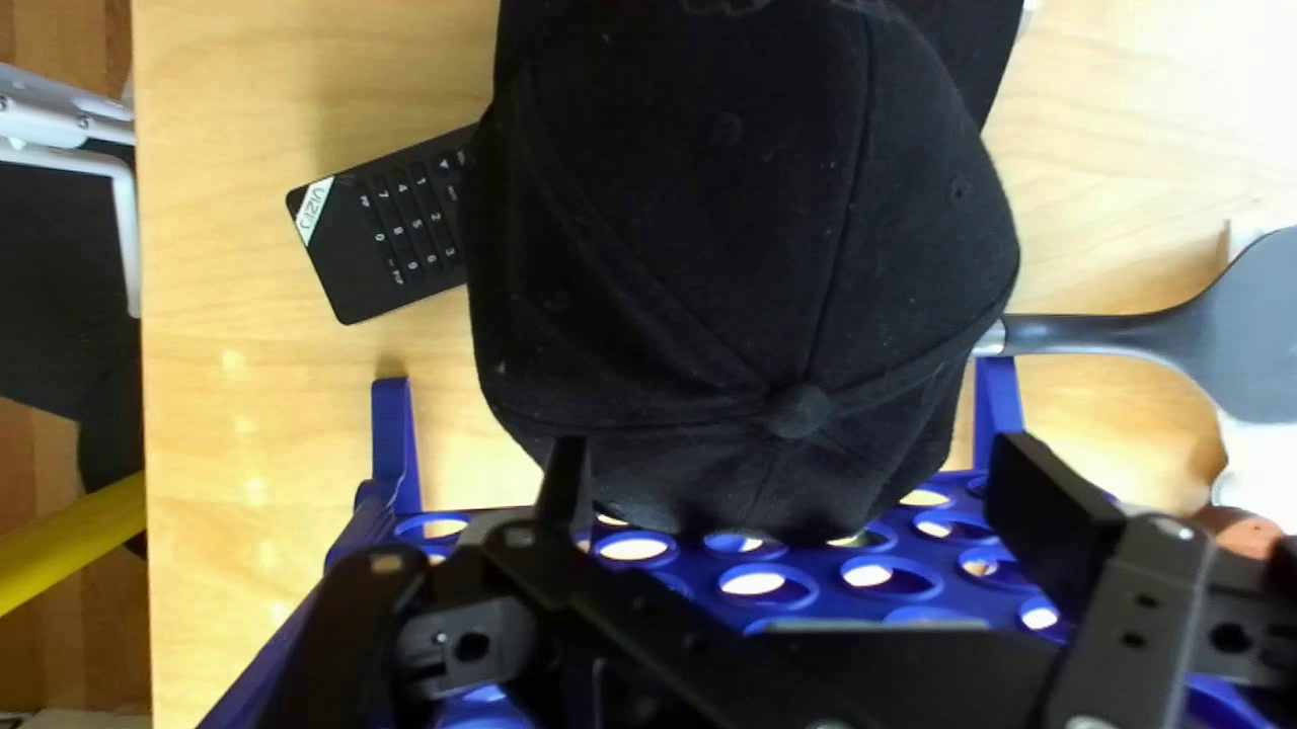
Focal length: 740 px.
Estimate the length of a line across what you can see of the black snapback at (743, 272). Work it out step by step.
Physical span ~ 16.3 cm
Edges: (468, 272), (1017, 272)
Span in pixels = 1017 - 468 = 549 px
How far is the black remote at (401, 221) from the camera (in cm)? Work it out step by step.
Physical span ~ 5.4 cm
Edges: (379, 159), (429, 296)
Span in pixels = sqrt((429 - 379)**2 + (296 - 159)**2) = 146 px
Depth = focal length * physical span / span in pixels = 740 * 5.4 / 146 = 27.4 cm
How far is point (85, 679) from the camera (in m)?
1.13
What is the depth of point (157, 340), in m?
0.31
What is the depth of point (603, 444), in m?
0.21
